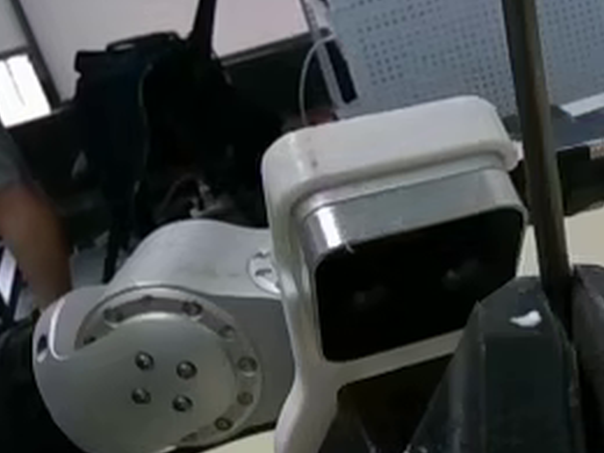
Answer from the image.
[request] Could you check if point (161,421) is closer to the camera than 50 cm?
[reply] Yes.
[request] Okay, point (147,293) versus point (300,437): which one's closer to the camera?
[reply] point (300,437)
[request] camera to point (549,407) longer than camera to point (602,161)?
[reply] No.
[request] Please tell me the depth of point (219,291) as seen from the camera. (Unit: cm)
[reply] 27
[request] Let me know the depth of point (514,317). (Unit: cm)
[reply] 8
